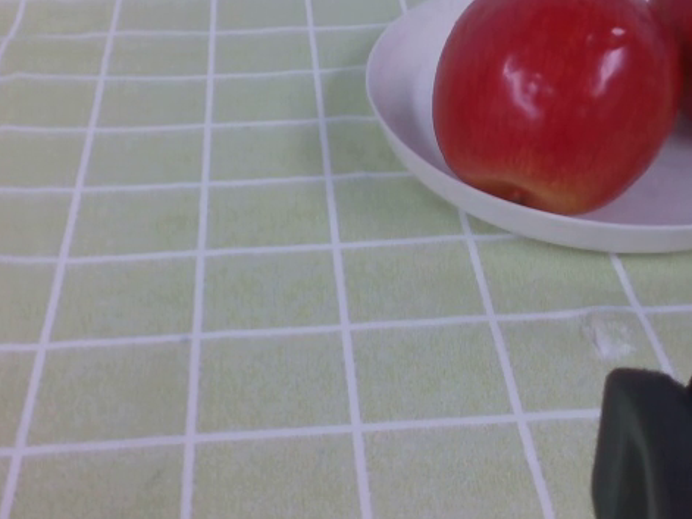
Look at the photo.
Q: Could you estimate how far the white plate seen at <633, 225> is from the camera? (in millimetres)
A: 295 mm
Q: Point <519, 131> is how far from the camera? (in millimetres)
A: 283 mm
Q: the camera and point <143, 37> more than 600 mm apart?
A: no
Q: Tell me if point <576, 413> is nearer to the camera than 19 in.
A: yes
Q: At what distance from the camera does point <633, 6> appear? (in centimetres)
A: 28.7 cm
